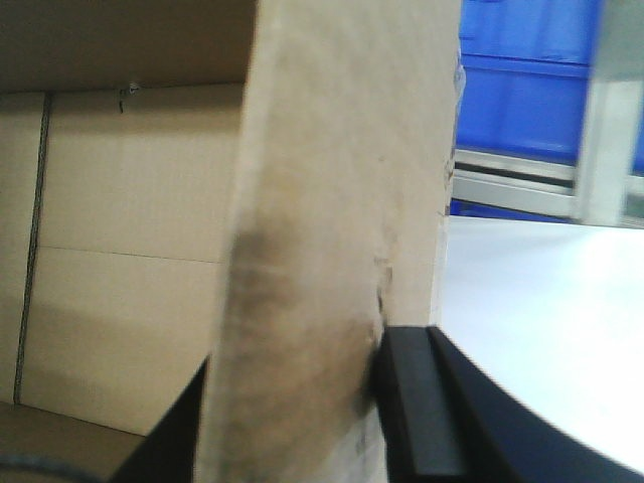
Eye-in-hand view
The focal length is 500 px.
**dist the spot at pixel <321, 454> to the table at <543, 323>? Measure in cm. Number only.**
58.8

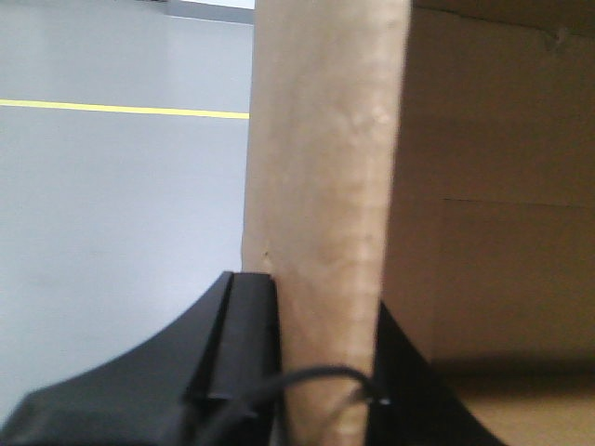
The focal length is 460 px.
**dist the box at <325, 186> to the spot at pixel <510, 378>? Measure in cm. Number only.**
35.1

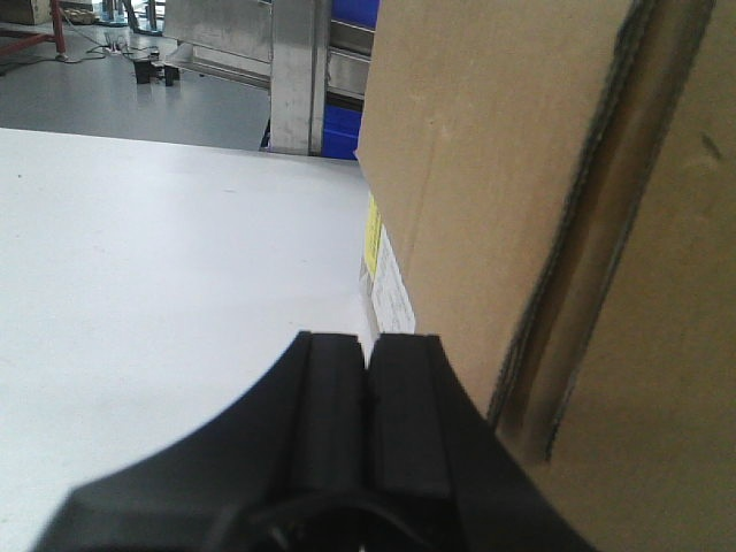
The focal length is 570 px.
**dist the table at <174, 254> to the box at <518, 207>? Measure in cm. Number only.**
39.4

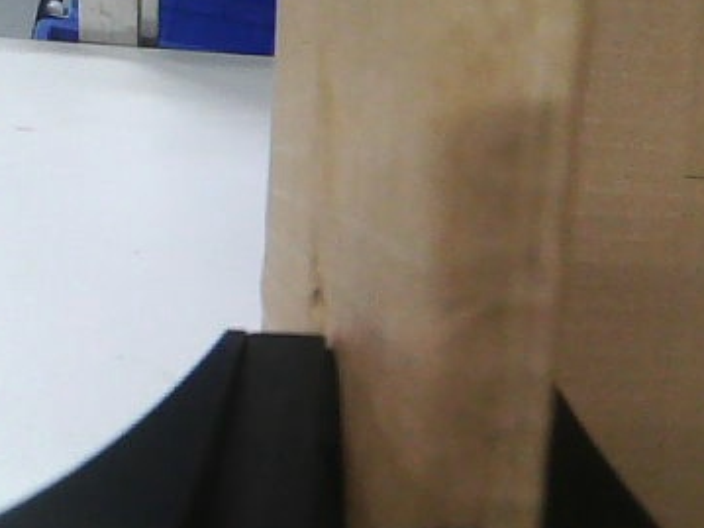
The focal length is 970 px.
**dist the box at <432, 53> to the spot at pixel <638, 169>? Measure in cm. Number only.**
27.4

